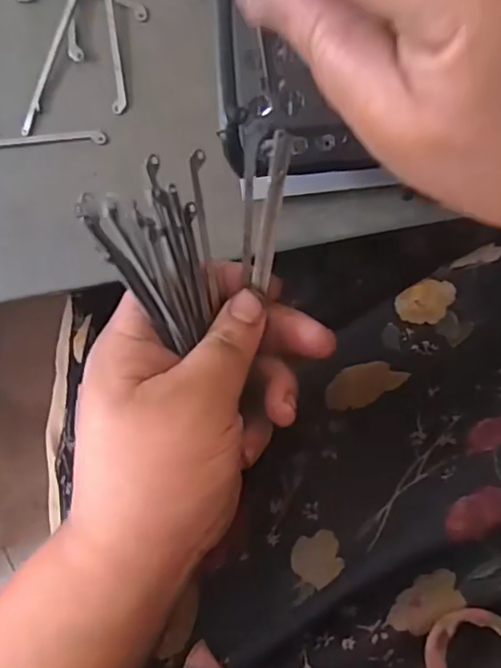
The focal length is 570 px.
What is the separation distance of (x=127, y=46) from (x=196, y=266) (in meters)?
0.16

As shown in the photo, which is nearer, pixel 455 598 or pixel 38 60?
pixel 455 598

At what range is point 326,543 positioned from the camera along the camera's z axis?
0.734ft

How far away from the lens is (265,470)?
0.25m

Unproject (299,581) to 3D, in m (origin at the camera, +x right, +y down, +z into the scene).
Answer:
(0.020, 0.099, 0.219)

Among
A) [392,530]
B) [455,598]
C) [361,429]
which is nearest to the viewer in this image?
[455,598]

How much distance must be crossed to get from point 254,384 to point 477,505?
0.336 ft

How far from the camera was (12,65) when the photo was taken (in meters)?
0.32

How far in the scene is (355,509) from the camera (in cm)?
22.8

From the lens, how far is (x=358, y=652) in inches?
7.70

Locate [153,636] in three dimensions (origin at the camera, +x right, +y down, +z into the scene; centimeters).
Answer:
(-4.0, 12.5, 22.9)

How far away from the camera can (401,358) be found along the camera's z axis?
29.4 centimetres

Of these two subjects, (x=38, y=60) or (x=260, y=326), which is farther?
(x=38, y=60)

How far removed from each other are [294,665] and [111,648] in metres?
0.07

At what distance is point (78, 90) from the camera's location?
0.32 m

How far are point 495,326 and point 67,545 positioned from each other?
0.768 feet

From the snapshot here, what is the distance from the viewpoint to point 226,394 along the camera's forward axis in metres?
0.21

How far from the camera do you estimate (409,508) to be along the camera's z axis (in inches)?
8.63

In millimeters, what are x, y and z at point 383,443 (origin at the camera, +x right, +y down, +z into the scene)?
(59, 49, 246)

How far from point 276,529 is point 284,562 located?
14 millimetres

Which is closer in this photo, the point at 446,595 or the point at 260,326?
the point at 446,595

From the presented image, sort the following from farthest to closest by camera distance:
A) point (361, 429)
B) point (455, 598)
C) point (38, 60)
point (38, 60) > point (361, 429) > point (455, 598)

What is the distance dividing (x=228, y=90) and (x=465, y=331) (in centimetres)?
17.3
